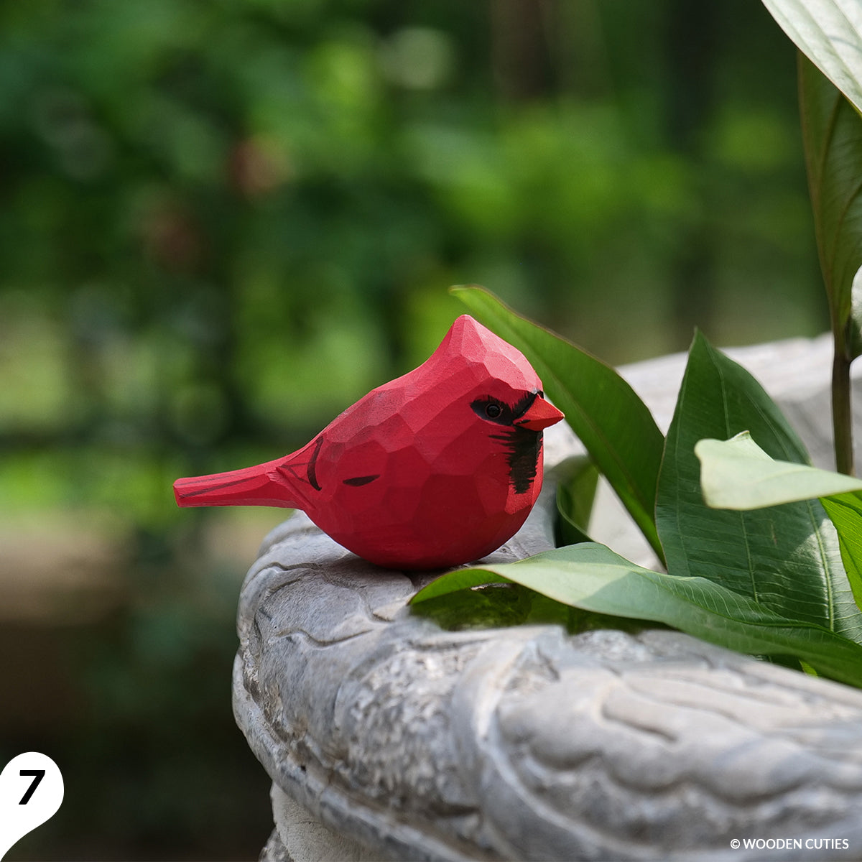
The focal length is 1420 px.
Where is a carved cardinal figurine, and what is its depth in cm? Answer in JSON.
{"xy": [414, 460], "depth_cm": 37.4}
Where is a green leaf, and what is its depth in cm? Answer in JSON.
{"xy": [586, 406], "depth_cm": 42.9}
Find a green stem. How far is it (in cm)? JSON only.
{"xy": [842, 411], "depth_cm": 43.4}
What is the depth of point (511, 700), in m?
0.316
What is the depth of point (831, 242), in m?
0.418
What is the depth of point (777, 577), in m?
0.387
